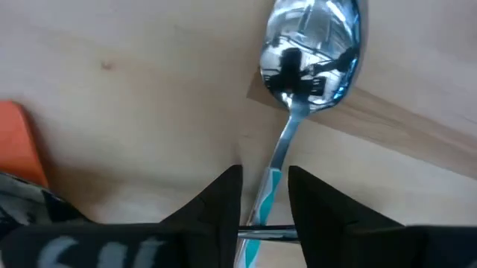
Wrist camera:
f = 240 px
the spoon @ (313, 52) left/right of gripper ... Right.
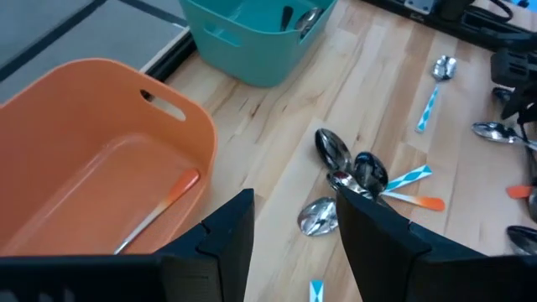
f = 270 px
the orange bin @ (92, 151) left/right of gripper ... Left.
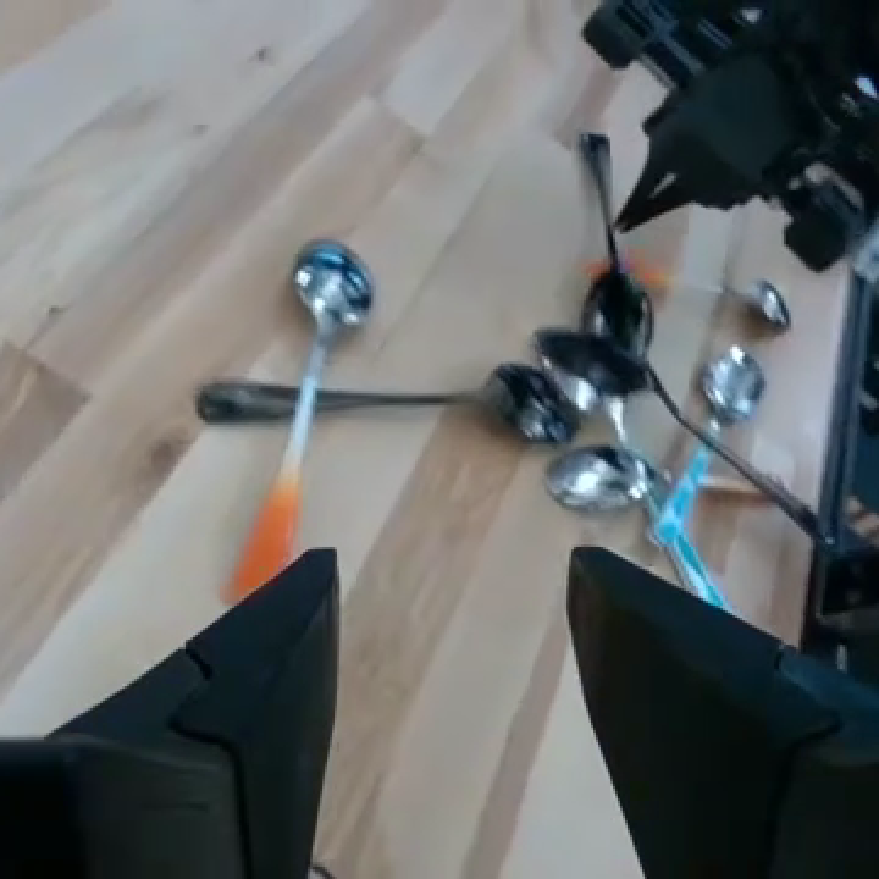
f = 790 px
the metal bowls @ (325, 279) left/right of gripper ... Left.
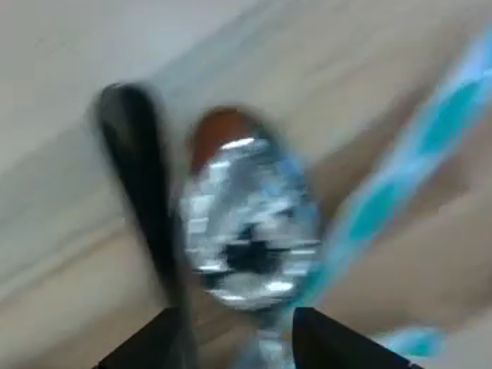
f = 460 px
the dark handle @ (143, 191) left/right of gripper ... Left.
